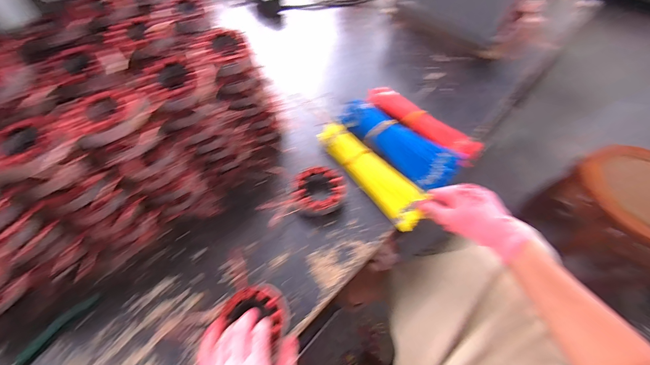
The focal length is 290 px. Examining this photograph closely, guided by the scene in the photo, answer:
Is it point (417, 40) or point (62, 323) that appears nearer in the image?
point (62, 323)

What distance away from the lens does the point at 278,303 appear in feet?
1.247

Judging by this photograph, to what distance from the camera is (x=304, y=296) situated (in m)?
0.413

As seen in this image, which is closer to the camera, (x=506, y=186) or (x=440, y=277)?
(x=440, y=277)

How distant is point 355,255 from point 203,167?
0.289m

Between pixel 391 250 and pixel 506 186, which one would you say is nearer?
pixel 391 250

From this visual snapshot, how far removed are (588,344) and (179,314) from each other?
0.508 metres

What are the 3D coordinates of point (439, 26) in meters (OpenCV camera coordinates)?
(0.309, -0.422, 0.768)

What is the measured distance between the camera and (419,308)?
18.60 inches

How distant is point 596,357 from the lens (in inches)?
12.66

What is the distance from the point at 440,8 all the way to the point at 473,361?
0.911 m

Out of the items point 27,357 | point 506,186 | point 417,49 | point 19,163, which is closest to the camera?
point 19,163

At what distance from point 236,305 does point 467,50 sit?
0.786 meters

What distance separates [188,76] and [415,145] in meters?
0.388

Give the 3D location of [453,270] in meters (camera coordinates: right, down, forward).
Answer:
(0.208, 0.143, 0.462)

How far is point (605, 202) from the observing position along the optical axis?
70.2 centimetres

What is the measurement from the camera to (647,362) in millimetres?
294

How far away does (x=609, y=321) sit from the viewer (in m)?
0.318

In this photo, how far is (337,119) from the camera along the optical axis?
582mm

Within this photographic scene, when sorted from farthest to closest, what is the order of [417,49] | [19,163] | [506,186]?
[506,186]
[417,49]
[19,163]

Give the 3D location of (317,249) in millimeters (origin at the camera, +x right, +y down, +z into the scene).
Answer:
(-11, 105, 446)

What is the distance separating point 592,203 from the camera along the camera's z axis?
28.74 inches

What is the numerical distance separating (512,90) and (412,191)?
0.510 meters
